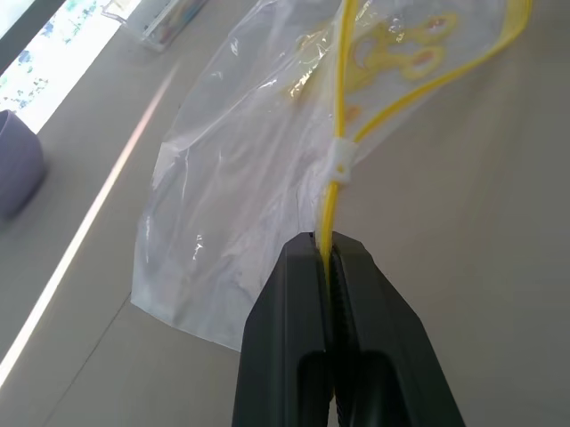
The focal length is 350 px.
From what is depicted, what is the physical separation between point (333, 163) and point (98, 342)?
16.7 centimetres

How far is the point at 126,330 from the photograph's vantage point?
0.589 ft

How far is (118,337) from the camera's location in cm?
18.0

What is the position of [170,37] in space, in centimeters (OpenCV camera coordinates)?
(-12.2, -19.8, 37.9)

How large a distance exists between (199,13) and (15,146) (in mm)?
234

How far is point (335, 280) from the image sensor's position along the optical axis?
0.07 metres

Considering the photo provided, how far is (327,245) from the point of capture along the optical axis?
0.08 meters

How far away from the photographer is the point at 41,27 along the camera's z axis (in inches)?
23.90

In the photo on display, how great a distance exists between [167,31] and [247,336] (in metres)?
0.41

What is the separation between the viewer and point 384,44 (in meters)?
0.16

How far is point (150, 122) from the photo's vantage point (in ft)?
0.91

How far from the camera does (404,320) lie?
6.5cm

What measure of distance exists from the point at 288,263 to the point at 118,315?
0.482ft

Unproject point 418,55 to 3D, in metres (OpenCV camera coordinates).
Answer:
(0.059, -0.070, 0.149)

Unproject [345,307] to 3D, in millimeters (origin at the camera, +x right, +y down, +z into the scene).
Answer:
(12, 17, 65)

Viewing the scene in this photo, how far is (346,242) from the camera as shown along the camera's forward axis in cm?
8.2

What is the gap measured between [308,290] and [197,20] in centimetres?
38.8
